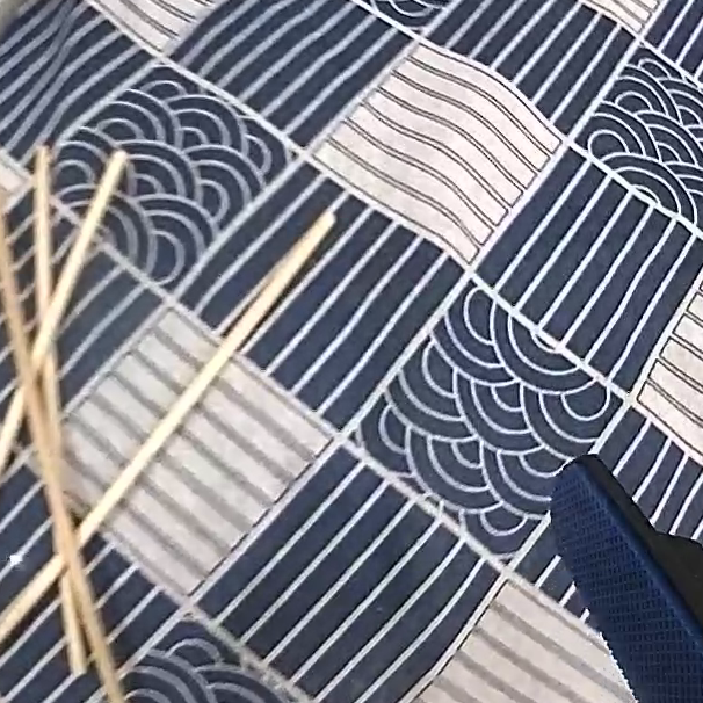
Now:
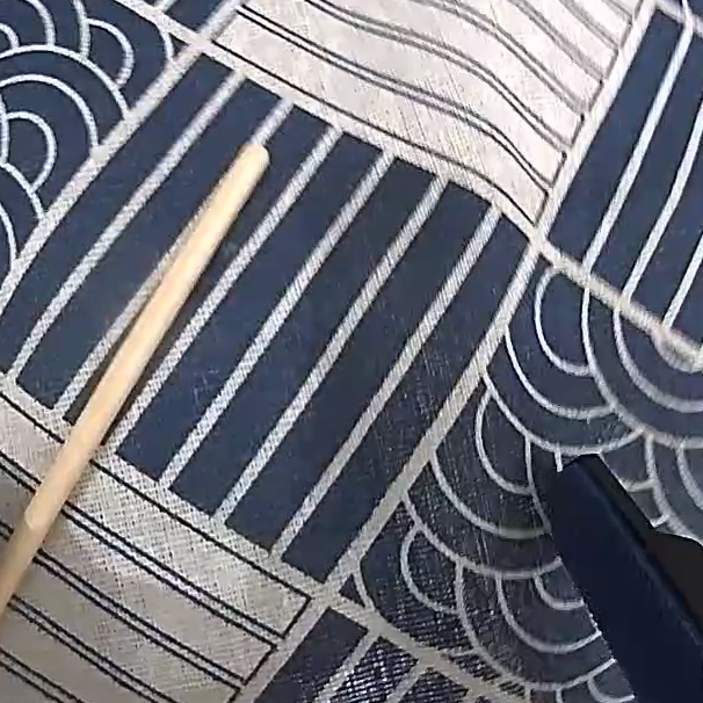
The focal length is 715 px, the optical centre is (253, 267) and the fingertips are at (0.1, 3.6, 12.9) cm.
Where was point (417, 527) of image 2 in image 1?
[390, 406]
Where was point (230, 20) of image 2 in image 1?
[322, 144]
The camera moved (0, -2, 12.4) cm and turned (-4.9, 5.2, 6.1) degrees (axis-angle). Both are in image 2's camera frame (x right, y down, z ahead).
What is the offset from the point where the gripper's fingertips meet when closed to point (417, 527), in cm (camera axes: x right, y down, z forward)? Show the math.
Match in image 1: (390, 406)
Lens distortion: large, but it has little effect on this depth
Corrected for the turn = (390, 406) rotated by (4.9, -5.2, -6.1) degrees = (333, 331)
Shift in y = 331 - 527 = -196 px
Pixels from centre = 331 - 267 = 64 px
Depth = (focal length * move down - pixels from centre * move ahead) / shift = (715 * (-2) - 64 * 12.4) / (-196) = (-1430 - 793.6) / (-196) = -2223.6 / (-196) = 11.3 cm
Right of the camera ~ 2.8 cm
Down from the camera ~ 4.4 cm
From the fingertips = (right, down, depth) - fingertips = (2.8, 4.4, 11.3) - (0.1, 3.6, 12.9) = (2.7, 0.8, -1.6) cm
Between the fingers? maybe
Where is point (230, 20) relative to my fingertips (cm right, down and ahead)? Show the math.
Match in image 1: (322, 144)
Lens distortion: too large to triangulate
Estimated depth ~ 13.5 cm
Right of the camera ~ -0.5 cm
Down from the camera ~ -4.9 cm
From the fingertips = (right, down, depth) - fingertips = (-0.5, -4.9, 13.5) - (0.1, 3.6, 12.9) = (-0.6, -8.5, 0.6) cm
Between the fingers? no
